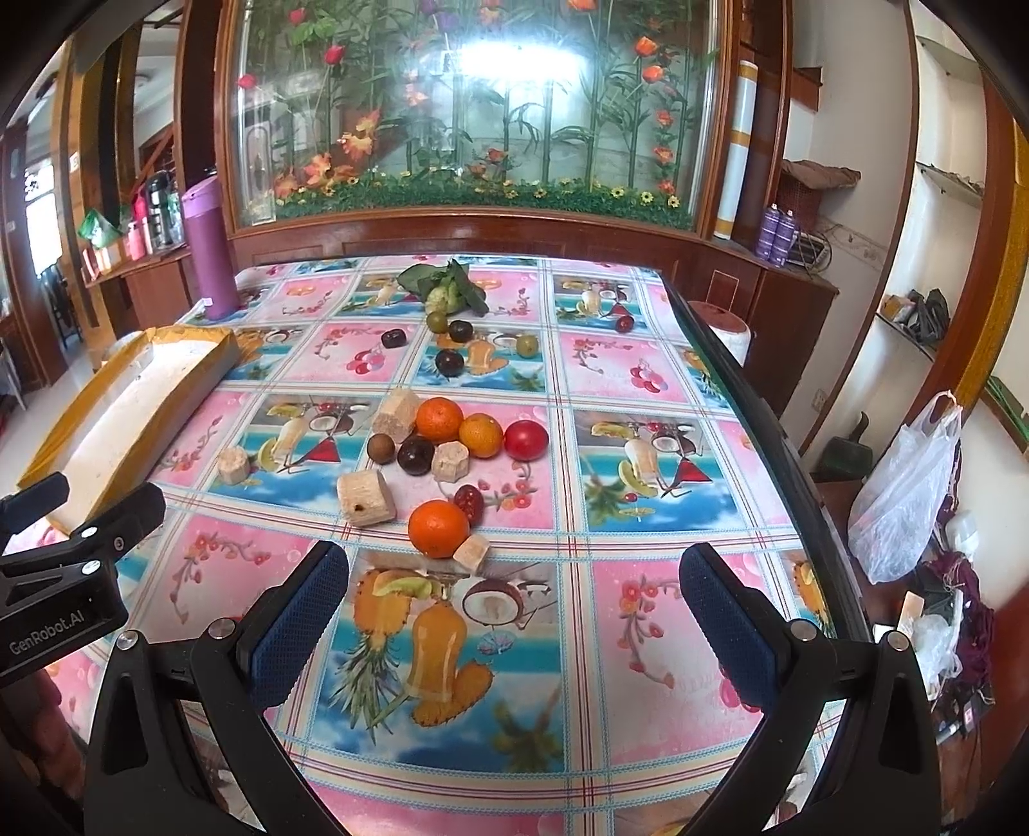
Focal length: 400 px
How much jaw opening does the orange at (437, 527) require (cm)?
3.2

the depth at the orange at (437, 527) (cm)?
21.1

